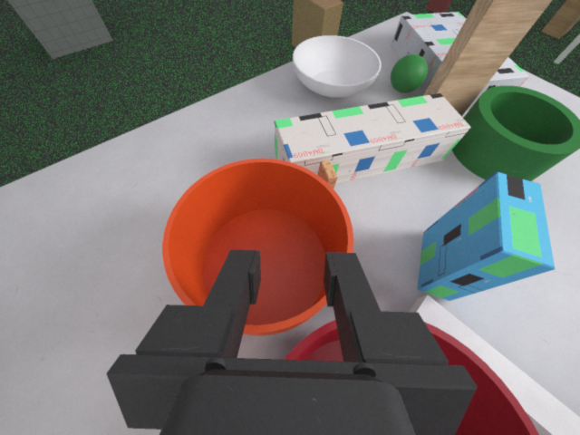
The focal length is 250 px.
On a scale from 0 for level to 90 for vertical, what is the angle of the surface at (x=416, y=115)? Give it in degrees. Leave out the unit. 0
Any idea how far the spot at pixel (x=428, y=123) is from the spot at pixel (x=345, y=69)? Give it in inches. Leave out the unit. 6.6
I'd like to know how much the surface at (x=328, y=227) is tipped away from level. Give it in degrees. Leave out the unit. 88
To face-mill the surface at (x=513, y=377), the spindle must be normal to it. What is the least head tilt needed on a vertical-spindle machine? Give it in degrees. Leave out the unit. 0
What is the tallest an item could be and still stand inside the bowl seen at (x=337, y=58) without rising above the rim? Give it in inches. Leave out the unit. 1.2
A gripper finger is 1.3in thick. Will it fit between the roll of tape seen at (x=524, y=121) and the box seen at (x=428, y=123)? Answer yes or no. no
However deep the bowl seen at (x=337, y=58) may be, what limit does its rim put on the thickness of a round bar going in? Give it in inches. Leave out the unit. 4.1
